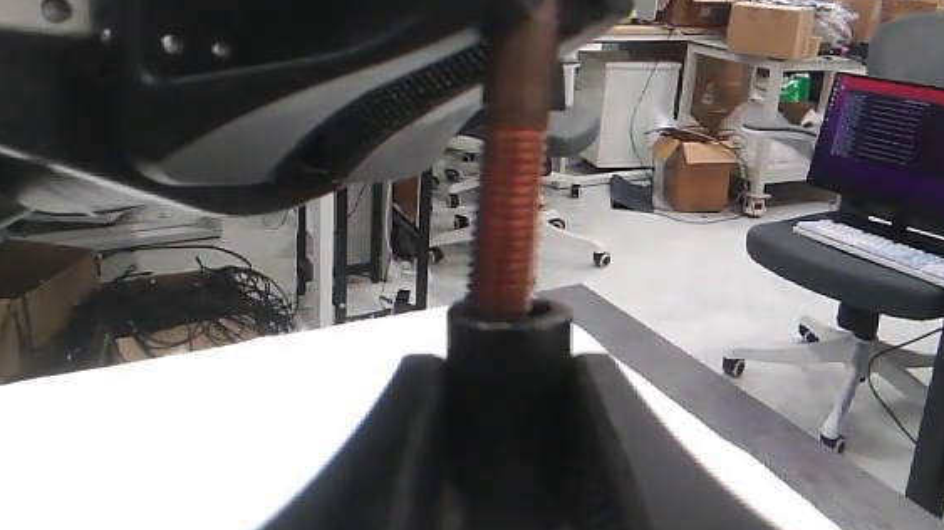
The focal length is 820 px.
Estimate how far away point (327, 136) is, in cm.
13.3
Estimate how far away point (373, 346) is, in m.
0.763
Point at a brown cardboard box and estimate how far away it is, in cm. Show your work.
Location: (695, 170)
Opposite edges: (657, 171), (729, 181)
Apparent size = √((729 − 657)² + (181 − 171)²) = 73 px
Real size ≈ 31.3 cm
Distance from the camera = focal length × real size ÷ apparent size = 820 × 31.3 ÷ 73 = 351.6 cm
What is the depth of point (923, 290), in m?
1.780
